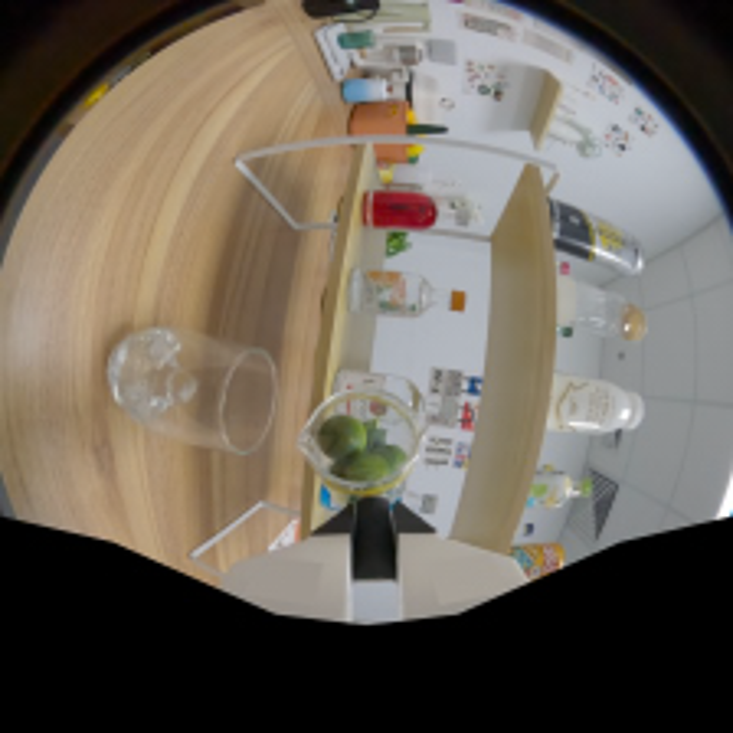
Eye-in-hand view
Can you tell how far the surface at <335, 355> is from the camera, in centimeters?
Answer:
~22.2 cm
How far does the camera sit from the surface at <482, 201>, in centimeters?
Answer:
~127.2 cm
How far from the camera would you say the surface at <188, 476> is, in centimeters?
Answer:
~25.5 cm
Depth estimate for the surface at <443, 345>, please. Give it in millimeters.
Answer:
~1982 mm
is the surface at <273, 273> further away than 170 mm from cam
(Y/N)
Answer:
Y
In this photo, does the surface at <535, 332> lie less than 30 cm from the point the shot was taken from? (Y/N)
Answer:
Y
